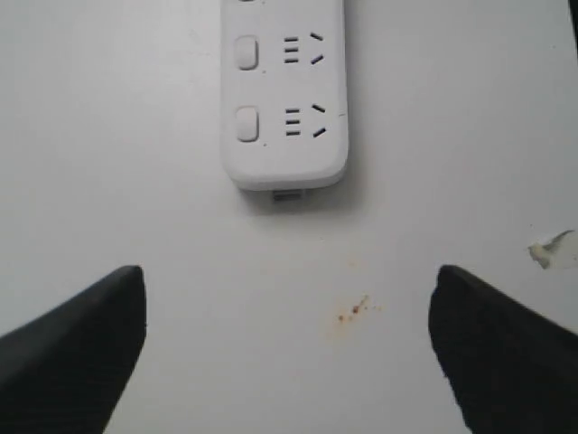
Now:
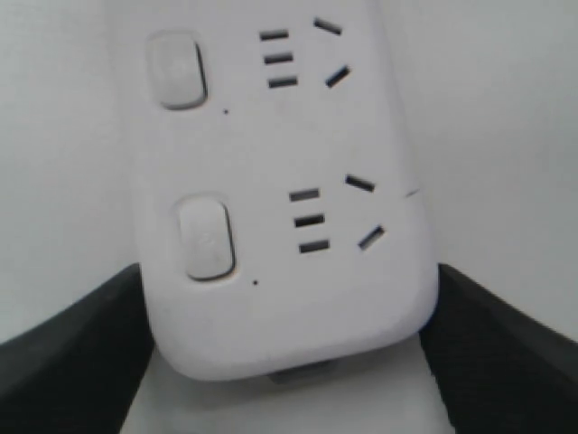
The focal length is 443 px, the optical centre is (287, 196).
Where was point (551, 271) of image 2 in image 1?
[433, 160]
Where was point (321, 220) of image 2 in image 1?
[298, 122]
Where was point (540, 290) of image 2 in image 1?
[425, 169]
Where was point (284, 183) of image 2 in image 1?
[284, 105]
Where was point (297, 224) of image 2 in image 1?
[287, 123]
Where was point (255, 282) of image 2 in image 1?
[264, 145]
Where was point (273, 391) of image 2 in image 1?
[281, 212]
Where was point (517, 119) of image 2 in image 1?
[421, 80]
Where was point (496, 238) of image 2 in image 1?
[403, 143]
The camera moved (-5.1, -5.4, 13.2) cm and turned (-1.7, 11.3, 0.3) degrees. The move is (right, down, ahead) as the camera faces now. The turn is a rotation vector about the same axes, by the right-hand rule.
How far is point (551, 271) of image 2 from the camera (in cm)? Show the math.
In image 1: (433, 160)
Lens distortion: small
With the camera's turn undone = (433, 160) rotated by (1.7, -11.3, -0.3) degrees = (341, 148)
Parallax in x = 341 - 551 = -210 px
Pixels from centre = 341 - 287 = 54 px
Depth = (focal length * move right - pixels from centre * move ahead) / parallax = (443 * (-5.1) - 54 * 13.2) / (-210) = (-2259.3 - 712.8) / (-210) = -2972.1 / (-210) = 14.2 cm
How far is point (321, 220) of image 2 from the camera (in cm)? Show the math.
In image 1: (298, 122)
Lens distortion: small
With the camera's turn undone = (298, 122) rotated by (1.7, -11.3, -0.3) degrees = (209, 107)
Parallax in y = 107 - 220 = -113 px
Pixels from centre = 107 - 196 = -89 px
Depth = (focal length * move down - pixels from centre * move ahead) / parallax = (443 * (-5.4) - (-89) * 13.2) / (-113) = (-2392.2 - (-1174.8)) / (-113) = -1217.4 / (-113) = 10.8 cm
